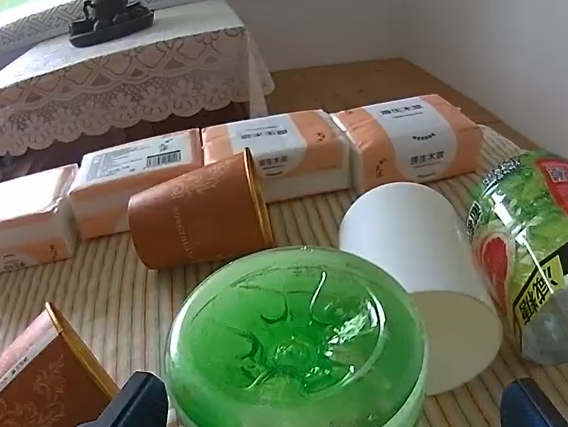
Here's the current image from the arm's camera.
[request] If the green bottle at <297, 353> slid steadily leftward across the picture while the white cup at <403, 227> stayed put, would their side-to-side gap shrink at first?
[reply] no
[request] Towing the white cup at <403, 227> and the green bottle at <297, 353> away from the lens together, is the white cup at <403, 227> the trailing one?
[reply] no
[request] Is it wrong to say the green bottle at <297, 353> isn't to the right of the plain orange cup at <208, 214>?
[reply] yes
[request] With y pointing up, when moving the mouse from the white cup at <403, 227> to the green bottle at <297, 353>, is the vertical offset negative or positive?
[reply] negative
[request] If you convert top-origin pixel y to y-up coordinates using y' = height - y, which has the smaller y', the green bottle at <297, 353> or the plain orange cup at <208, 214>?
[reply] the green bottle
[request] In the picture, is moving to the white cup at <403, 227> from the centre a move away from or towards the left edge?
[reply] away from
